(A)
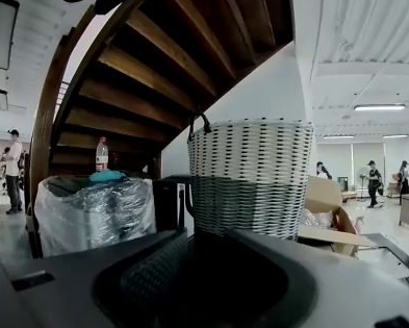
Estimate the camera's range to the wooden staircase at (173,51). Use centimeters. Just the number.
101.1
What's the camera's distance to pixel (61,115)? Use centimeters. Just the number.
90.0
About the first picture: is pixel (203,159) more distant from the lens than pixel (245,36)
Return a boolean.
false
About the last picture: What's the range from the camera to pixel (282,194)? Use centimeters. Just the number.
33.7
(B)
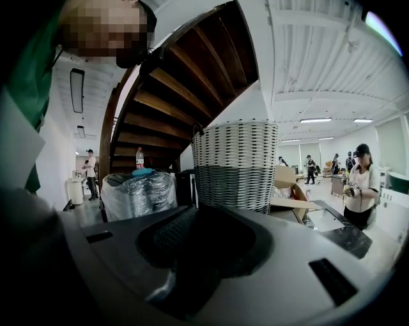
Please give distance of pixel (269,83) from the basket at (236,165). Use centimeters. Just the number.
183.7
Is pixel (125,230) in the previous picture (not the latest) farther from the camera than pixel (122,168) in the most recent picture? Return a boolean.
false
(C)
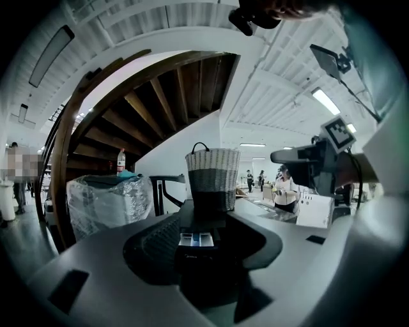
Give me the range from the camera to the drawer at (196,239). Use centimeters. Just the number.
37.1
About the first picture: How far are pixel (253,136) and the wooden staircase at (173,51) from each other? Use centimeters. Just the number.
109.2
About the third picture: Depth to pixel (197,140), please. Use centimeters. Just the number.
200.3
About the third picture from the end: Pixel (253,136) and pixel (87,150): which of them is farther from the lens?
pixel (87,150)
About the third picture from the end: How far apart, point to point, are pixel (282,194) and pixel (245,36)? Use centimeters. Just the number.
145.4
